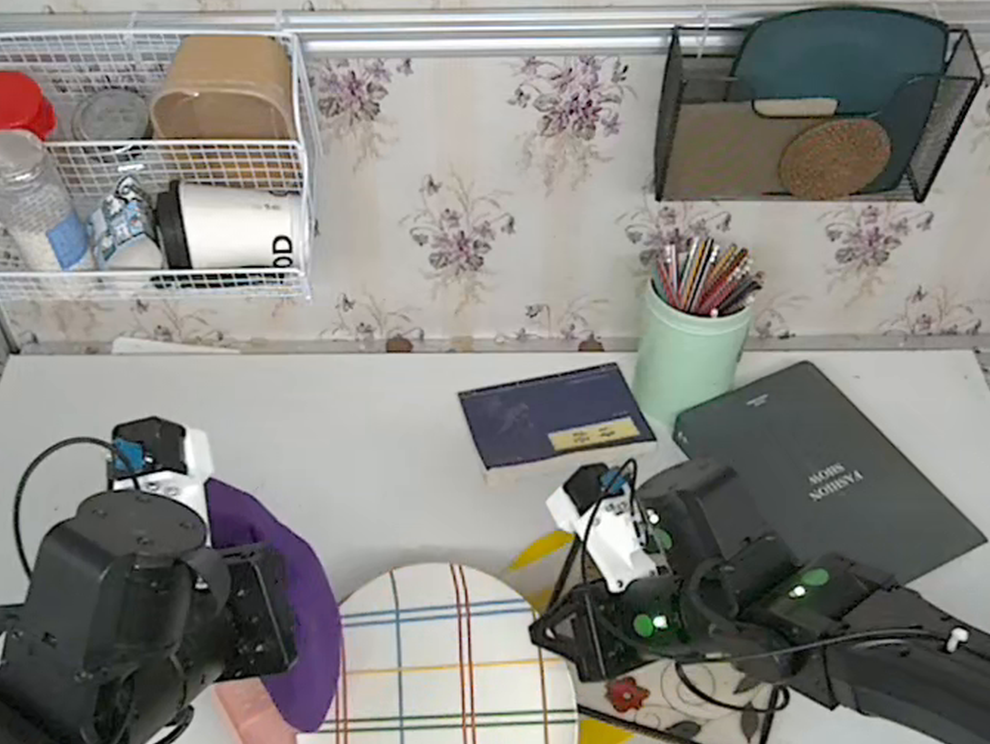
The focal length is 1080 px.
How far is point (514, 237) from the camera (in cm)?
116.7
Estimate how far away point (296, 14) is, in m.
0.977
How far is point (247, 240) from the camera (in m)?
0.949
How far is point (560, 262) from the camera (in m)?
1.182
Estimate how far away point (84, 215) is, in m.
0.953
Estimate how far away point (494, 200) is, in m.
1.144
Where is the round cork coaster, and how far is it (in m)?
(828, 159), 0.996 m
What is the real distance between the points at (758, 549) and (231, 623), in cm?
32.1
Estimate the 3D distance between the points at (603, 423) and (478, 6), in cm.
42.9
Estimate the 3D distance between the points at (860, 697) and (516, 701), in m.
0.313
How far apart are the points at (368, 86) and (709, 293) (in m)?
0.398
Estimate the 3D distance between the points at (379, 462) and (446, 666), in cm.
33.0
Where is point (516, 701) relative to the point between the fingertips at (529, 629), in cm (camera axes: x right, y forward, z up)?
-1.0, 0.7, -5.8
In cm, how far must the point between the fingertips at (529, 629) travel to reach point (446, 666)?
7.9
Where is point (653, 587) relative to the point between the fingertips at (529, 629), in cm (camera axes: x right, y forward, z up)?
8.0, -9.9, 4.5
